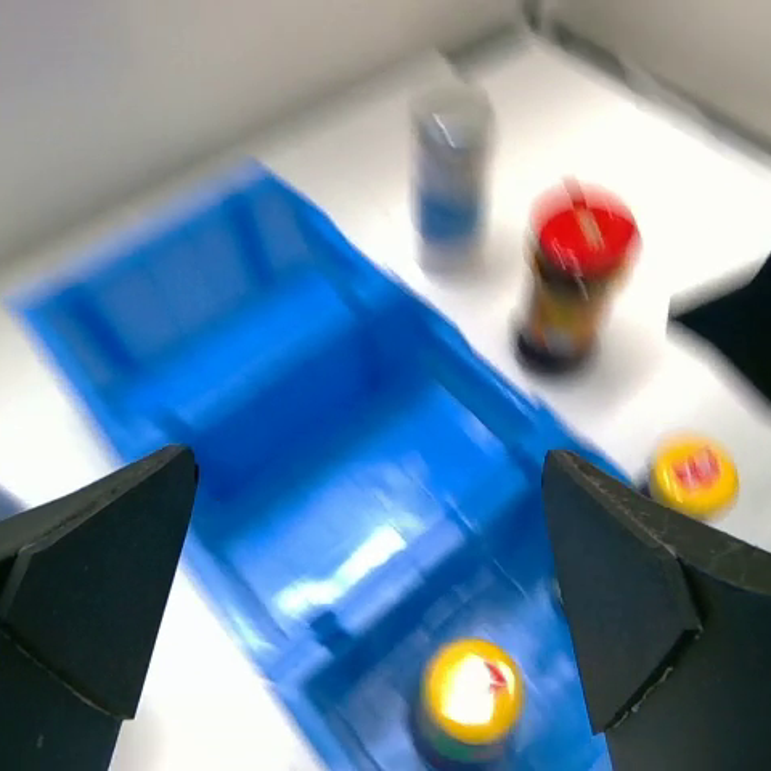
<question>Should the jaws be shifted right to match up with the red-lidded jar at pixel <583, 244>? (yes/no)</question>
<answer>yes</answer>
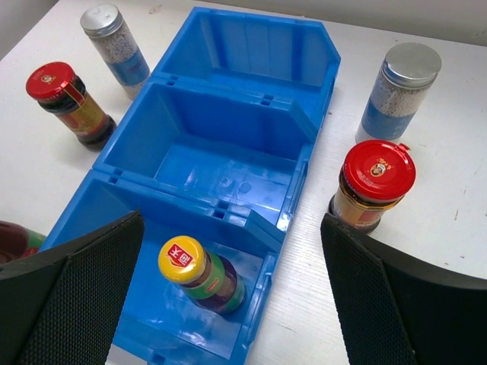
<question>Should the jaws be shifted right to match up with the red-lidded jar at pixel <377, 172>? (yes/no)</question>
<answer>yes</answer>
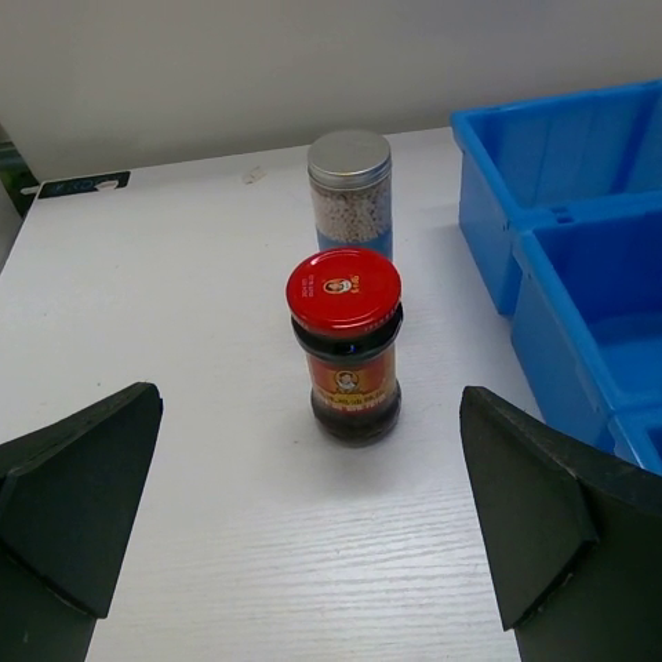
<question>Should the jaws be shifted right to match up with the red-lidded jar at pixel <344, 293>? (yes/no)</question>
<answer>yes</answer>
